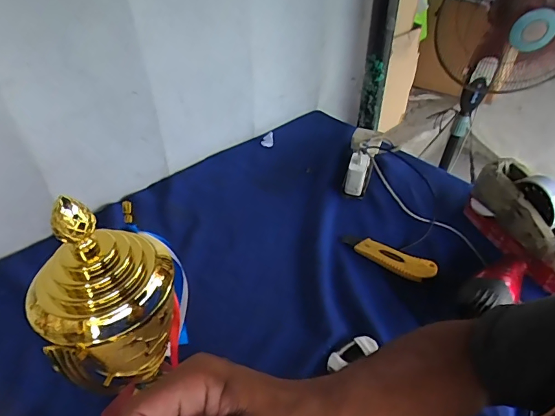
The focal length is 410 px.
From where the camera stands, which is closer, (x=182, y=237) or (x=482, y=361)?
(x=482, y=361)

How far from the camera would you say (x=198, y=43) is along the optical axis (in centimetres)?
70.8

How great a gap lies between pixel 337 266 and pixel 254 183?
22.8cm

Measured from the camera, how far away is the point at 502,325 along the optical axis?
34.9 cm

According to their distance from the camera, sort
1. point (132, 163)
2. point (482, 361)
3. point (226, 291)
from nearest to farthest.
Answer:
point (482, 361) → point (226, 291) → point (132, 163)

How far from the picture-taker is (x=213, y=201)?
2.358 feet

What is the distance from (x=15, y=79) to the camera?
0.53m

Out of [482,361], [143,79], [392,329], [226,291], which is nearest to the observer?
[482,361]

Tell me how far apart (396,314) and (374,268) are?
0.287 ft

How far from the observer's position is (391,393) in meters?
0.30

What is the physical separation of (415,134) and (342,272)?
1203 millimetres

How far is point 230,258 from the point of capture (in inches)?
25.22

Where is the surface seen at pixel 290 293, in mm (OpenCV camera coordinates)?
(18, 121, 583)

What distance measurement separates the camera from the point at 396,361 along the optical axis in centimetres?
32.6

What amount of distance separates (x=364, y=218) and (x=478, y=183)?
0.18 m

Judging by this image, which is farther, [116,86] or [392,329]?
[116,86]

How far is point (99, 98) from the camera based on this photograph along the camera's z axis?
622mm

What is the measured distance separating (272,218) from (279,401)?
19.11 inches

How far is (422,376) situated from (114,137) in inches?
22.71

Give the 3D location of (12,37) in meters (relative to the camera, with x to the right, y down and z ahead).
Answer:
(-0.326, -0.211, 0.507)

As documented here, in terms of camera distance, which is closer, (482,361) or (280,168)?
(482,361)

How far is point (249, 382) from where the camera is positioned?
22.8 centimetres

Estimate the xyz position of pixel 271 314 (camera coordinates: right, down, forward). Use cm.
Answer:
(-0.8, 14.4, 55.8)
